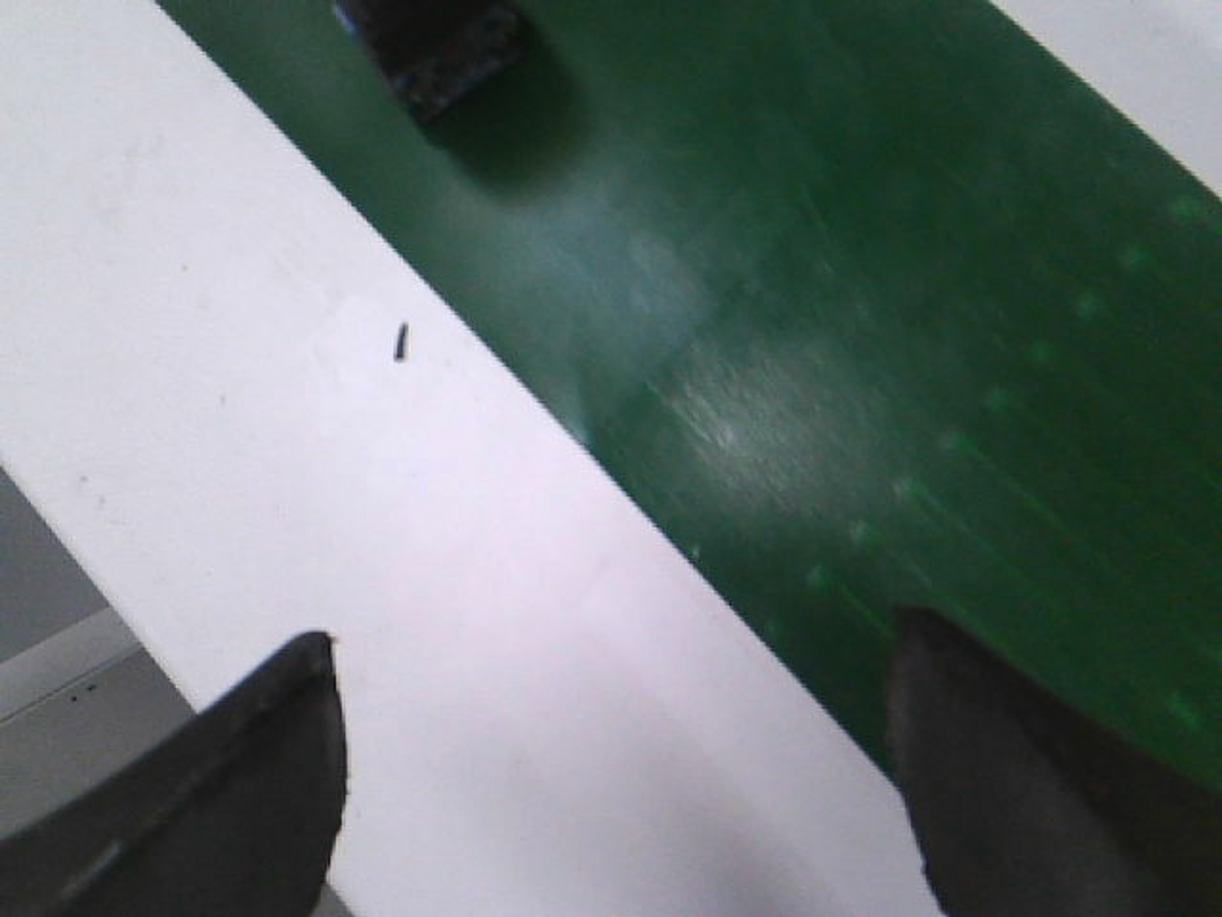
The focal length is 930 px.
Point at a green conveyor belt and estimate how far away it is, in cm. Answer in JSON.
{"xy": [854, 285], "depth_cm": 23.1}
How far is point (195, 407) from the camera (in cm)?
32.7
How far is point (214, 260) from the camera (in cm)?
33.3
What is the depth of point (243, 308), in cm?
32.9
